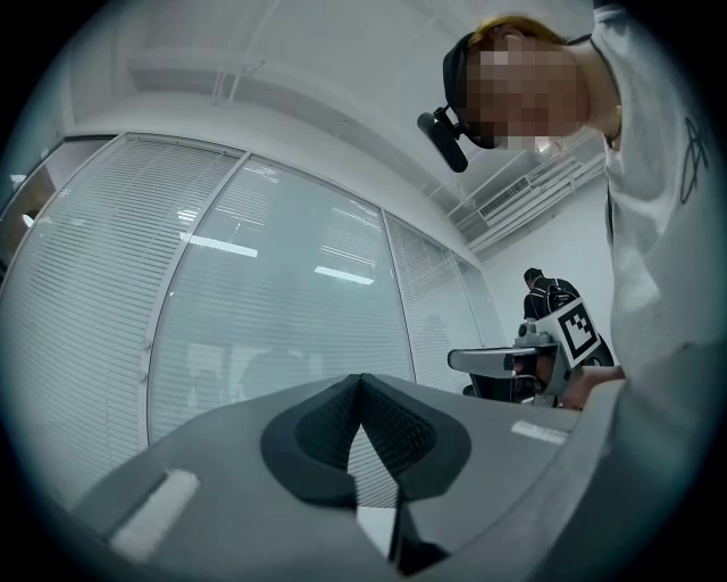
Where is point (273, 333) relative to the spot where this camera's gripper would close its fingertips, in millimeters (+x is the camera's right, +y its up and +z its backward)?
(-331, -104, -448)

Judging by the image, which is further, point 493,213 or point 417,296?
point 493,213

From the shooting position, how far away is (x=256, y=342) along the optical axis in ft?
1.685

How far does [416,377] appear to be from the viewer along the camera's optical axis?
0.818m

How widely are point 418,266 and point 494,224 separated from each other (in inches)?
77.55

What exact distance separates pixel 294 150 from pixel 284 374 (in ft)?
4.904

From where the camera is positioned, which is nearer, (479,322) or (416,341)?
(416,341)

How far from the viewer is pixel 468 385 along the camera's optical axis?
1013 millimetres

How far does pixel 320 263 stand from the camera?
80.2cm

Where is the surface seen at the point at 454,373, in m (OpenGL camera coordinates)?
(0.623, -0.577, -1.026)

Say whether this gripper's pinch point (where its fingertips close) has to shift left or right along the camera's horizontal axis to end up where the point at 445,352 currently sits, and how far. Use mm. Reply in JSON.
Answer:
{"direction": "right", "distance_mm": 547}

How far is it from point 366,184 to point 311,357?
148.8 centimetres

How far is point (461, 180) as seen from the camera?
2113 mm

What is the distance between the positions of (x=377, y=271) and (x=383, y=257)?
0.462ft

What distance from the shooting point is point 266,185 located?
31.49 inches

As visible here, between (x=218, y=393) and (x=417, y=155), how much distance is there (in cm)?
263.0

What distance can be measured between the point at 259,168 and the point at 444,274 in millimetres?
1698

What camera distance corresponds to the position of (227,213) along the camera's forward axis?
61.6 centimetres

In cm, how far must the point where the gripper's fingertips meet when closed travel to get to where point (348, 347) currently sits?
62.5

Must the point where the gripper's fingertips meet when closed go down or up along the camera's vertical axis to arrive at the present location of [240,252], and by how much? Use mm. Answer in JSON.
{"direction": "up", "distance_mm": 201}

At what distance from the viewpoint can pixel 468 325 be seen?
1.427 metres

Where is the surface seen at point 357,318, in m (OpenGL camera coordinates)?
(-0.032, -0.137, -0.787)

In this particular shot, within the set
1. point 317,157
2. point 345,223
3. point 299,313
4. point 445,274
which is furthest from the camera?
point 445,274

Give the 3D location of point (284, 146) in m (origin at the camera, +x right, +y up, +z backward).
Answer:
(-0.609, 1.100, -1.015)

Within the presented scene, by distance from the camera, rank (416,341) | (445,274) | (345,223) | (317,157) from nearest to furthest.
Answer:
1. (416,341)
2. (345,223)
3. (317,157)
4. (445,274)

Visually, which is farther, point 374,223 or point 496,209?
point 496,209

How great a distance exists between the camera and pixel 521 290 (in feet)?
6.794
